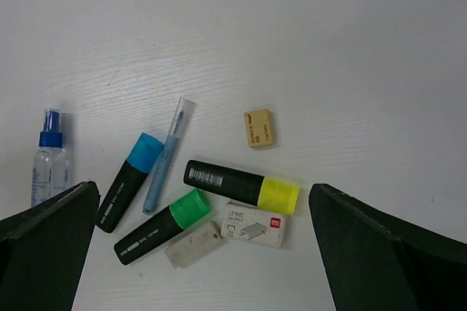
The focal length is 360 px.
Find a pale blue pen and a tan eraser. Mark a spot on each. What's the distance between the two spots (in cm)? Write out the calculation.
Pale blue pen: pixel (185, 105), depth ≈ 34.8 cm
Tan eraser: pixel (258, 125), depth ≈ 32.1 cm
Difference in the image plane ≈ 6.9 cm
Depth difference = 34.8 - 32.1 = 2.7 cm
Distance = sqrt(difference in the image plane^2 + depth difference^2) = sqrt(6.9^2 + 2.7^2) = 7.4 cm
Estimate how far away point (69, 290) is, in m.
0.120
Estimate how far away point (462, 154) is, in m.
0.289
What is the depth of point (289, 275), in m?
0.316
